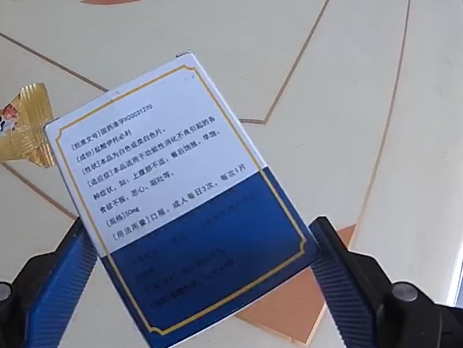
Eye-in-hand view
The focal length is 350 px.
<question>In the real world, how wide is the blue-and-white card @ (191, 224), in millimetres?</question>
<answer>about 59 millimetres</answer>
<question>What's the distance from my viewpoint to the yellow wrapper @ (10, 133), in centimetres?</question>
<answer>about 15.9 centimetres</answer>
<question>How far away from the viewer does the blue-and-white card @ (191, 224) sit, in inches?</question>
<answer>about 4.1 inches</answer>
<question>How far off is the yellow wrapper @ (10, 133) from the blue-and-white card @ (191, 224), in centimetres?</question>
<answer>about 11.1 centimetres</answer>
